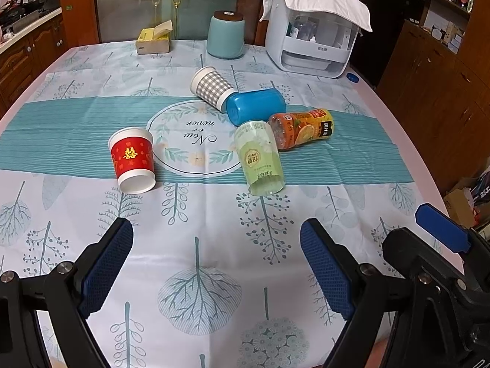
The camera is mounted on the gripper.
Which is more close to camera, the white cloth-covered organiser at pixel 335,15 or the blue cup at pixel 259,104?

The blue cup.

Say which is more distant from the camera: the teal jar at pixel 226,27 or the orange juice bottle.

The teal jar.

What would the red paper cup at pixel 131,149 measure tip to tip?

9.5 cm.

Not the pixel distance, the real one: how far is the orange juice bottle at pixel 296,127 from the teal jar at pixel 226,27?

38.6 cm.

